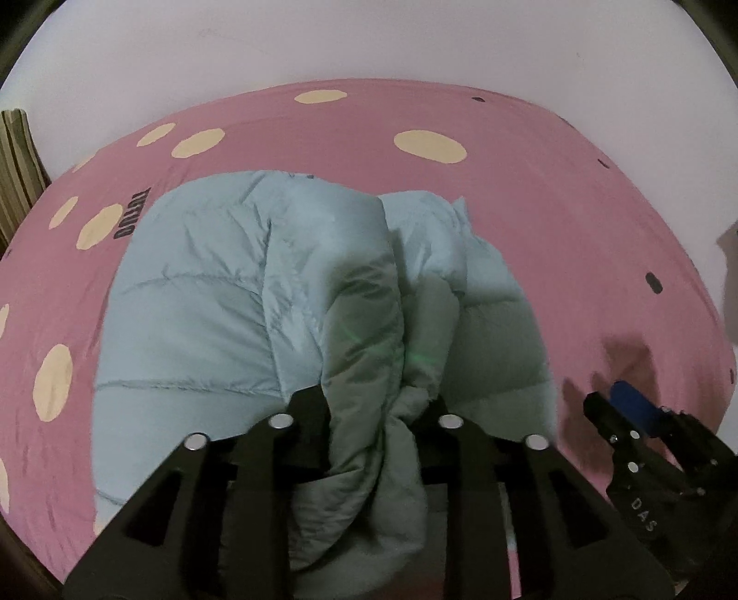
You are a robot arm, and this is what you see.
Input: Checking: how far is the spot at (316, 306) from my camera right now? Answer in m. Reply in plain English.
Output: The depth is 0.113 metres.
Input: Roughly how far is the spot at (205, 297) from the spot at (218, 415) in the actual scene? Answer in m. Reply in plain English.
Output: About 0.066 metres, straight-line.
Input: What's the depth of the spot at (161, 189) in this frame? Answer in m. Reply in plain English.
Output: Depth: 0.309 metres.
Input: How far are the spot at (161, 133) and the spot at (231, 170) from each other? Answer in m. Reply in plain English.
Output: Approximately 0.372 metres.
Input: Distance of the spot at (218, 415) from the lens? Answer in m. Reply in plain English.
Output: The depth is 0.107 metres.
